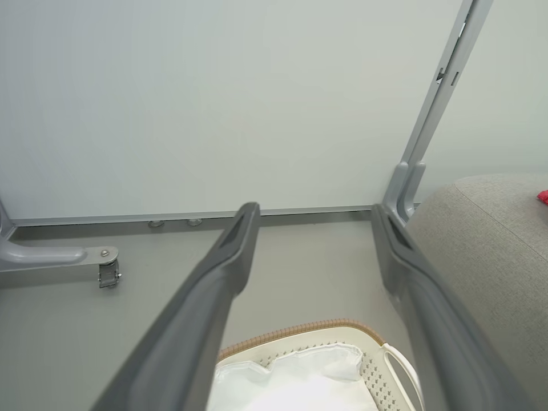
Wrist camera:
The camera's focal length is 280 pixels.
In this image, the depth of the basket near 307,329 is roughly 43.2 cm.
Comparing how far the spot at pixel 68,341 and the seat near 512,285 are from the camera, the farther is the spot at pixel 68,341.
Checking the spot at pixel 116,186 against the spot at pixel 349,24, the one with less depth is the spot at pixel 349,24.
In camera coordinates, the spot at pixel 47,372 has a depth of 48.9 cm.
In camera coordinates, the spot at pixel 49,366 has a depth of 49.6 cm.
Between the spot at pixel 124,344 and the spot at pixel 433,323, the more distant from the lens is the spot at pixel 124,344.
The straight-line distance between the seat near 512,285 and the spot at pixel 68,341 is 77.5 cm.
